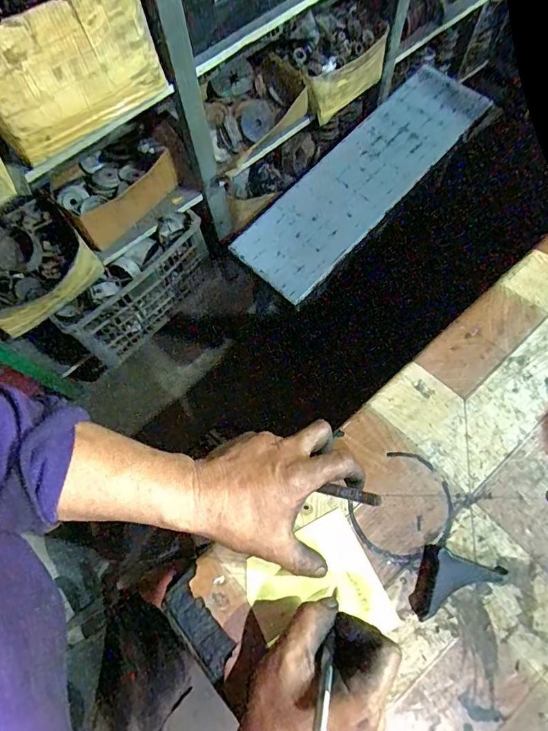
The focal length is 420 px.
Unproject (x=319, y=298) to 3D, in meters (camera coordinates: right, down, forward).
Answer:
(0.136, -0.203, 1.266)

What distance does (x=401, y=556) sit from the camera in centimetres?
36.4

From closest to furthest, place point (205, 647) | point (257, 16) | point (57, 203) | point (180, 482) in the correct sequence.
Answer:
point (180, 482), point (205, 647), point (257, 16), point (57, 203)

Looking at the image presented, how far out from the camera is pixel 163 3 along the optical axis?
0.653 metres

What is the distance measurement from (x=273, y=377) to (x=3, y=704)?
113.7cm

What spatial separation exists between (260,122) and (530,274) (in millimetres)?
795

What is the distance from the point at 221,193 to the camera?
1.060 metres

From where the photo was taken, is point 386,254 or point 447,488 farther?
point 386,254

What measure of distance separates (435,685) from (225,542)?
0.204 metres

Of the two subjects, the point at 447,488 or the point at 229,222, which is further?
the point at 229,222

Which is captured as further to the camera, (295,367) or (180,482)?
(295,367)

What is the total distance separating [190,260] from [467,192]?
727mm

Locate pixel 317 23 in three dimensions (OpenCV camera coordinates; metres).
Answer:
(0.097, -0.767, 0.945)

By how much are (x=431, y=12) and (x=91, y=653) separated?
1.538 m

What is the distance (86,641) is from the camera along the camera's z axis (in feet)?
1.400

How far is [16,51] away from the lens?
56.2cm

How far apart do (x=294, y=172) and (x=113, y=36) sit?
0.618 meters

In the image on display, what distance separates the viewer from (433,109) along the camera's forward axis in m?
1.008

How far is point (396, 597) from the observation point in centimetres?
35.6

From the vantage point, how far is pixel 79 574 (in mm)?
462

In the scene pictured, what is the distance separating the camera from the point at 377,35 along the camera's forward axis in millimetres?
1016

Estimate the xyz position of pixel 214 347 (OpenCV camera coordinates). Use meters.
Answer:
(-0.188, -0.056, 1.340)

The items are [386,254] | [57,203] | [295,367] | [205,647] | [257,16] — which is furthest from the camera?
[295,367]
